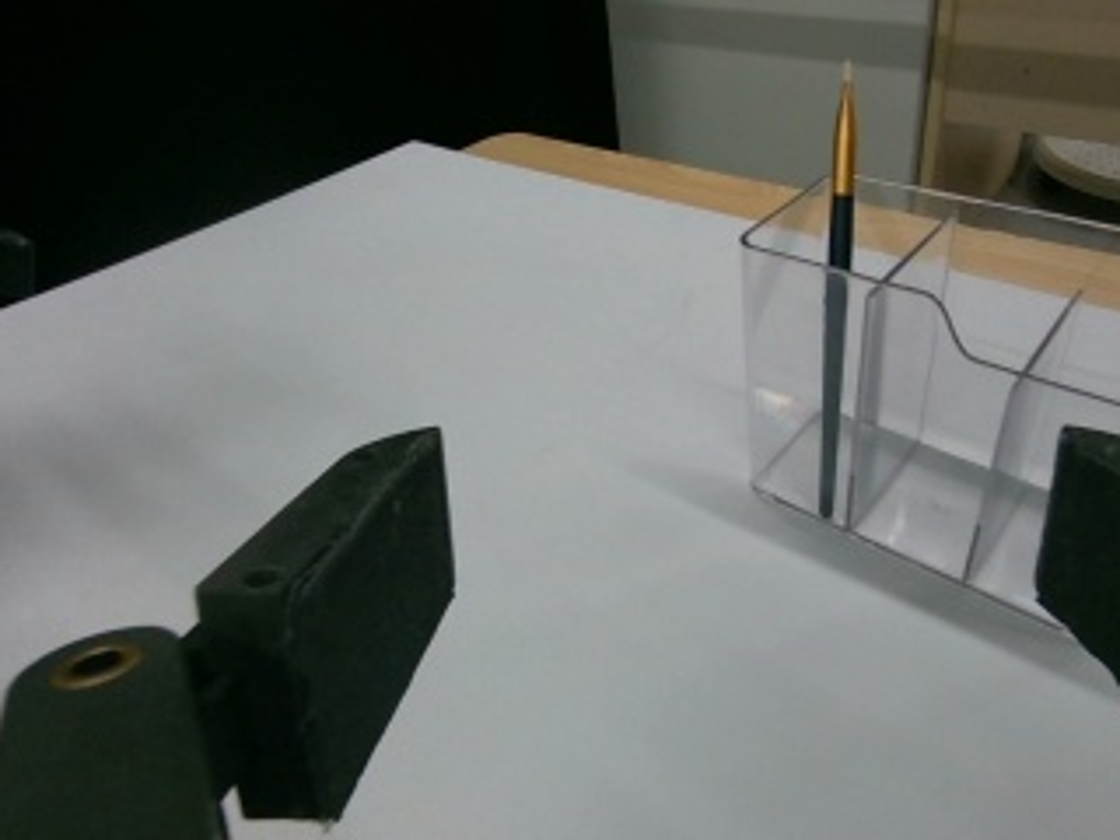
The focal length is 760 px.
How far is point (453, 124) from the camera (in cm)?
134.7
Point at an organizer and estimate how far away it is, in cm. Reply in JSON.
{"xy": [964, 390], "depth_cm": 19.8}
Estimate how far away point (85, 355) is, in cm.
39.8
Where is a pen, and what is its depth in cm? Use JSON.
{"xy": [841, 201], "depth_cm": 24.0}
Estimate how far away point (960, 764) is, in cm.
19.7
